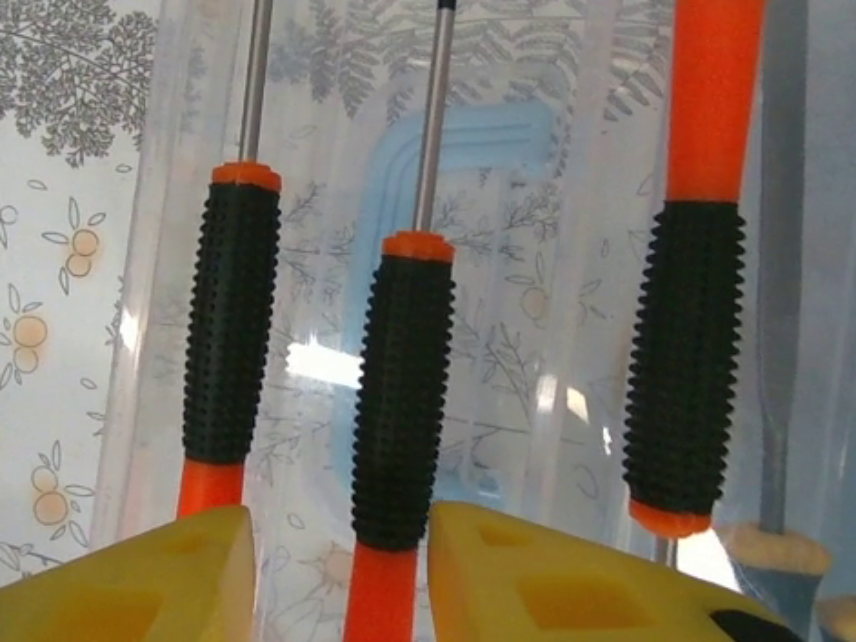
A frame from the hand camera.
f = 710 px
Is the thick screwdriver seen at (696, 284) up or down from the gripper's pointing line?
up
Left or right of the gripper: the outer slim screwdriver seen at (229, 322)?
left
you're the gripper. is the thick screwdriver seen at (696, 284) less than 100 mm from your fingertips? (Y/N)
Y
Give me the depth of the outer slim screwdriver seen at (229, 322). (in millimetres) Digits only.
108
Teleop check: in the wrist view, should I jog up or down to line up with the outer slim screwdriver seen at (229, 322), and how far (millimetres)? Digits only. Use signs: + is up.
18
